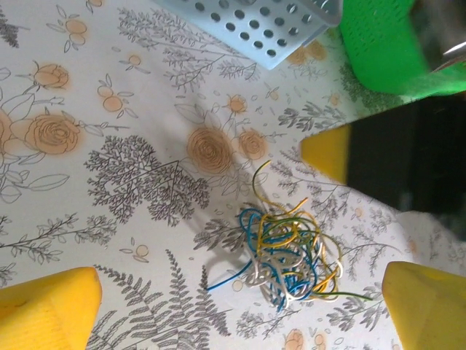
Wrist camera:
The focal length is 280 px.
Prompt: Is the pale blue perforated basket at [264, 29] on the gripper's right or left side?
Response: right

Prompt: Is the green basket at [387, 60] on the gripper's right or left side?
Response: right

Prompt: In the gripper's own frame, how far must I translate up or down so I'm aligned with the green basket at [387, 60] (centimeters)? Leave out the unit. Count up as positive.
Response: 5.1

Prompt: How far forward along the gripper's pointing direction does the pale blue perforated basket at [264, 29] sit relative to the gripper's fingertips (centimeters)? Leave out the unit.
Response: 19.8

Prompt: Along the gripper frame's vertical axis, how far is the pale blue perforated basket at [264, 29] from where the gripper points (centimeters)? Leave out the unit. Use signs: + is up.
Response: 7.9

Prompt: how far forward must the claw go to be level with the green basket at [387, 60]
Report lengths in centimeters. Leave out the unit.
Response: 26.8

